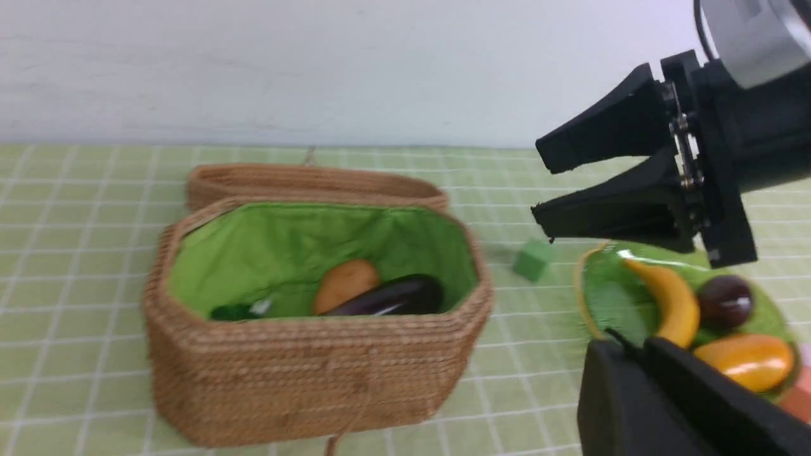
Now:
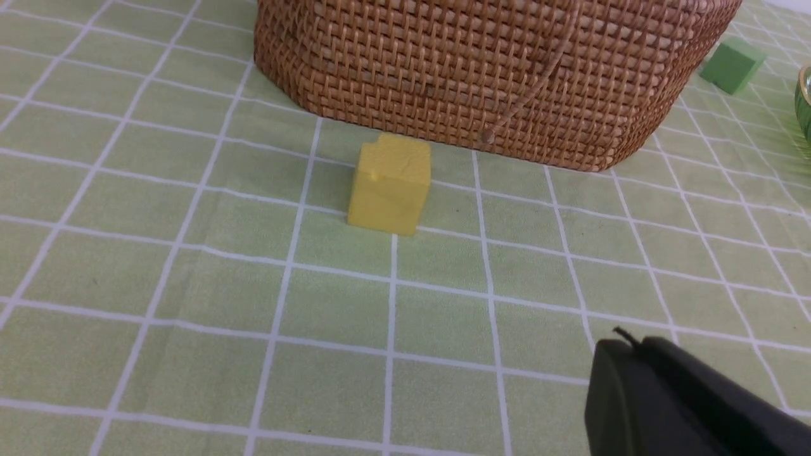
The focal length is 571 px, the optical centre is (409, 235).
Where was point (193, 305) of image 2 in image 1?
out of view
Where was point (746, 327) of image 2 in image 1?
out of view
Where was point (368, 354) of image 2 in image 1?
out of view
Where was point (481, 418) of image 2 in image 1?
out of view
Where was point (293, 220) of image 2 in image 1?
out of view
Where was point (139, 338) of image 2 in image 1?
out of view
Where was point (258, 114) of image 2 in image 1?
out of view
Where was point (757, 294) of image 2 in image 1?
out of view
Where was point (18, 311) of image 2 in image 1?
out of view
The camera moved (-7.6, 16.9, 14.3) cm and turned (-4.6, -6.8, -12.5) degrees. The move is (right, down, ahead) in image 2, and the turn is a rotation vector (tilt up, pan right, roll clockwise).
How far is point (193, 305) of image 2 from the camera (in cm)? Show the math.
Same point in image 1: out of view, so can't triangulate
Depth ≈ 22.8 cm
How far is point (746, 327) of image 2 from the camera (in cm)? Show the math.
Same point in image 1: out of view, so can't triangulate
Depth ≈ 32.3 cm
